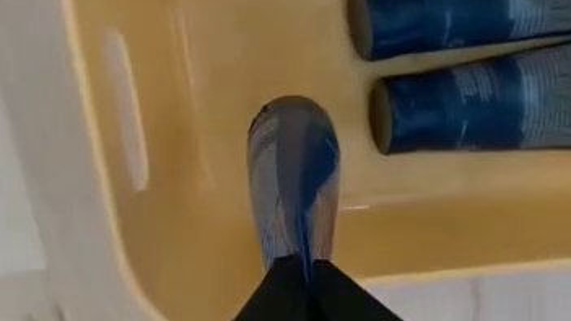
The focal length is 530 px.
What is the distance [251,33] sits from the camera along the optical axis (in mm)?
205

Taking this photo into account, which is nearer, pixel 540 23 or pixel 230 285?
pixel 230 285

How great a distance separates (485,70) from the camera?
0.19 meters

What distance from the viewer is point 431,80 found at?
18.9 cm

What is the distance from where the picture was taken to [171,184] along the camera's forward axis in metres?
0.18

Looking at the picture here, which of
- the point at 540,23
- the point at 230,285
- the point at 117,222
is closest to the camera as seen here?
the point at 117,222

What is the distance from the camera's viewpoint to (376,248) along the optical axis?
188mm

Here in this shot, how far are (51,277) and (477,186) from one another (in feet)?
0.62

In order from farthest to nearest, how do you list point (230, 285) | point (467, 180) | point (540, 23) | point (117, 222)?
point (467, 180)
point (540, 23)
point (230, 285)
point (117, 222)

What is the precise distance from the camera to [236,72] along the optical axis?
8.19 inches

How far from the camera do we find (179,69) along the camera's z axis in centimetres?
20.3

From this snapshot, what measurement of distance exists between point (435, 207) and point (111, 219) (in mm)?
130

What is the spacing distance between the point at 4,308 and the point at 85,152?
8.7 centimetres

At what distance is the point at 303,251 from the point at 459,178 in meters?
0.13

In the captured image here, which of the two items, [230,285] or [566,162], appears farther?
[566,162]

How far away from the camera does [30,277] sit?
23.0 centimetres

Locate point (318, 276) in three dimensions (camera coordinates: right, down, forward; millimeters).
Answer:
(6, 21, 95)

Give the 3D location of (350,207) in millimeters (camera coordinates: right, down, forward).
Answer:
(26, 20, 218)

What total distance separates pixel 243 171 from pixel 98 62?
0.09 meters

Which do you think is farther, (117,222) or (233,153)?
(233,153)

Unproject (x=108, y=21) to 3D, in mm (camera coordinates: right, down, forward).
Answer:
(-49, -38, 146)

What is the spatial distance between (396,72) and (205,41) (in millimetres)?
74

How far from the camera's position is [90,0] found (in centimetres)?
13.7
